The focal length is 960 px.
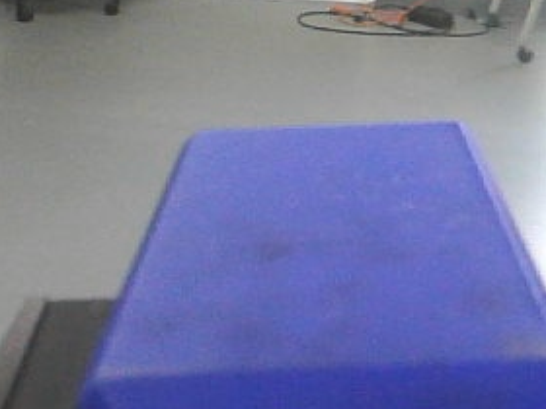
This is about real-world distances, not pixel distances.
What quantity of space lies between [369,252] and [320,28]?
136.09 inches

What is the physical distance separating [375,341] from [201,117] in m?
2.656

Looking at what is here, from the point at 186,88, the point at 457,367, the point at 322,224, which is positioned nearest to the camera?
the point at 457,367

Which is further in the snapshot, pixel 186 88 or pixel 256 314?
pixel 186 88

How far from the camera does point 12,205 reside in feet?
7.315

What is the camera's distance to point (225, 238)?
98mm

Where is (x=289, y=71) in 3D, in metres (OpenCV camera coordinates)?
(0.051, -0.424, 3.053)

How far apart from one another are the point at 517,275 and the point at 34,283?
192.1 centimetres

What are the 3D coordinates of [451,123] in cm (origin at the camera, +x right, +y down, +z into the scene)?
(2.3, -1.0, 12.2)

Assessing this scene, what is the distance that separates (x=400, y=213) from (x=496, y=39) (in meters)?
3.431

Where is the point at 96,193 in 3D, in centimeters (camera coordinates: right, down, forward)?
(-40.6, -2.7, 228.1)

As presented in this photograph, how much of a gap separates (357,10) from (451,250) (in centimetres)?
364.7

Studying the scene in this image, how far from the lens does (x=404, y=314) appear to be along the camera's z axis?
84 millimetres

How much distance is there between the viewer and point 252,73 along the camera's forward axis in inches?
119.22

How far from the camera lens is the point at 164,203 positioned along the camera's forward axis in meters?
0.107

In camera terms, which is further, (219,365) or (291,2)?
(291,2)

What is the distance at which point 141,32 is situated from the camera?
3.387m

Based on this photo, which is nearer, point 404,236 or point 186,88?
point 404,236

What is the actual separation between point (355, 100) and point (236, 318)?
9.124 ft

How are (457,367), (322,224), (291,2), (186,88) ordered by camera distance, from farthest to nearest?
1. (291,2)
2. (186,88)
3. (322,224)
4. (457,367)

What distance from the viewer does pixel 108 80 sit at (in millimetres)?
2954

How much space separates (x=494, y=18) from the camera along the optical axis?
352.7cm

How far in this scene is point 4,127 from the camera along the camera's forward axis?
2628 mm
